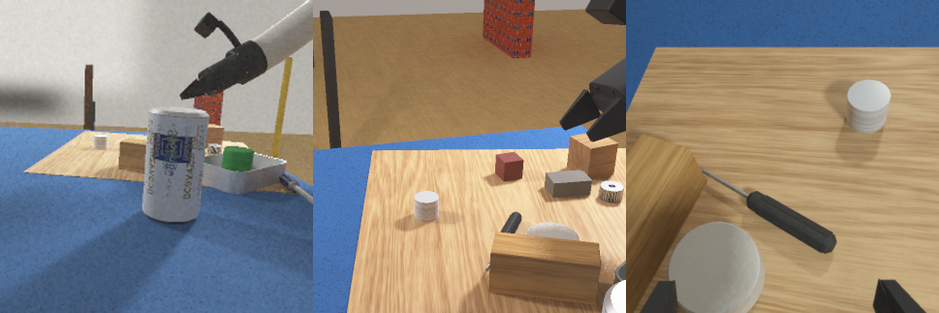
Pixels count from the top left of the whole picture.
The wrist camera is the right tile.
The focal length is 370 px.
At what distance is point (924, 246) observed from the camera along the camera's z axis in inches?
9.50

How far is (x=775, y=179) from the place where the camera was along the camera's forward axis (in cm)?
27.7

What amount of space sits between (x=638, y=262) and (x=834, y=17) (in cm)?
28.3

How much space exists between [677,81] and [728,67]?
0.050m

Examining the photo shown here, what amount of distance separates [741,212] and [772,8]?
8.96 inches

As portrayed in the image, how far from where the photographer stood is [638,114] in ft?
1.070

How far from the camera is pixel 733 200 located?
27.1 cm

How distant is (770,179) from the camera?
0.277 meters

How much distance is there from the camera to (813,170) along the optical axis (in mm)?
278

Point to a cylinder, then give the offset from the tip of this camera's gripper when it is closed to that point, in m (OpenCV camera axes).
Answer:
(716,269), offset (-0.038, 0.026, 0.106)

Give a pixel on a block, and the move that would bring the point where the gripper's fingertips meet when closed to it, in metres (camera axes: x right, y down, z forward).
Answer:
(630, 224), offset (-0.089, -0.001, 0.101)

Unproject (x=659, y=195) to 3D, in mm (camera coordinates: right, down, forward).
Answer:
(-76, 24, 226)

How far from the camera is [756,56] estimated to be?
0.348 m

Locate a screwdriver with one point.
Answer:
[785,218]

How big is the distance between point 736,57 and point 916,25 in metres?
0.165

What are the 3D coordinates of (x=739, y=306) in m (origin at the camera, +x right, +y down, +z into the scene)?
(-0.024, 0.085, 0.211)

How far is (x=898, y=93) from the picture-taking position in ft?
1.008
